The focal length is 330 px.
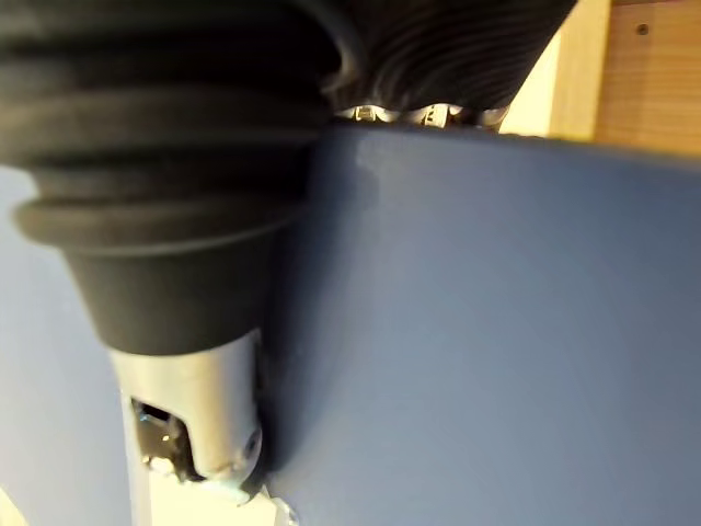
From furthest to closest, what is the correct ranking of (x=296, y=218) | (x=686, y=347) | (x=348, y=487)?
(x=348, y=487) → (x=296, y=218) → (x=686, y=347)

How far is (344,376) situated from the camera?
0.081 meters

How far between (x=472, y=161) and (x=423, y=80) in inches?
1.48

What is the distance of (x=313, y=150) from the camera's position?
6.3 cm

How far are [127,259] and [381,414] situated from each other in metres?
0.062

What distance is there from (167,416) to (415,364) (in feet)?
0.177

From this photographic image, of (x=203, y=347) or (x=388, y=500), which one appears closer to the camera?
(x=203, y=347)

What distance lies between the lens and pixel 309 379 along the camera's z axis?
0.079 m

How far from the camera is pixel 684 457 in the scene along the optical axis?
0.047 meters

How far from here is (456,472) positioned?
0.066 m

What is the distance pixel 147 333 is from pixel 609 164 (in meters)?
0.077

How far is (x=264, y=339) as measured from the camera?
0.265 feet

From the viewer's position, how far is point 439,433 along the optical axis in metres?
0.065

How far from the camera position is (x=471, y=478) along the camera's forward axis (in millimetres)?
64

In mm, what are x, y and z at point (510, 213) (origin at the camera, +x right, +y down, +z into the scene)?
(26, -10, 51)

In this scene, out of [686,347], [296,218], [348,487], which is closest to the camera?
[686,347]

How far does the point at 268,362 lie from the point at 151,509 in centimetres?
11.2

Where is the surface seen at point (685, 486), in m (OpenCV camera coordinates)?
(0.053, 0.033, 0.048)

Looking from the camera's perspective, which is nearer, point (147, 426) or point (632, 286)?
point (632, 286)

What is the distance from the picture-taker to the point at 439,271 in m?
0.058

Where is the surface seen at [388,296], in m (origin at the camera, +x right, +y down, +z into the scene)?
(0.009, 0.004, 0.064)
